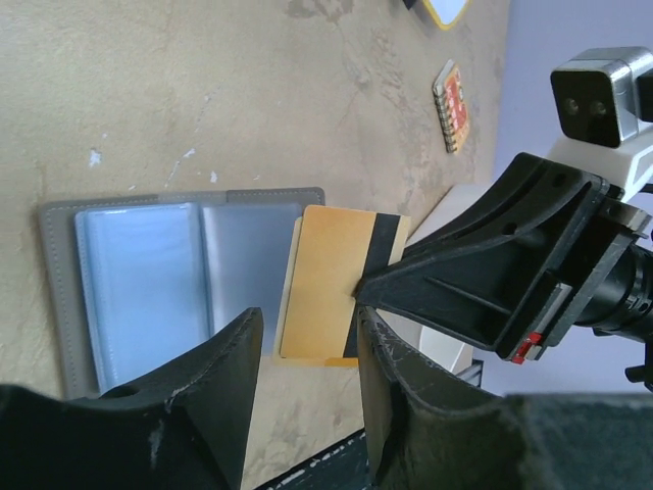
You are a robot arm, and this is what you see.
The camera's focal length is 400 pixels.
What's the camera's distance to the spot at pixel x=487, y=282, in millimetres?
~208 millimetres.
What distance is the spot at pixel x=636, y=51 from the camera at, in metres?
~0.180 metres.
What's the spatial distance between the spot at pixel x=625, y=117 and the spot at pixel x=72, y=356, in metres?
~0.292 metres.
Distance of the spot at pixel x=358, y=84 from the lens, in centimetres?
~37.0 centimetres.
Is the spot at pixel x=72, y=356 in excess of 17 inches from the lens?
No.
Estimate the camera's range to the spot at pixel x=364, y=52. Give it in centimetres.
~37.3 centimetres.
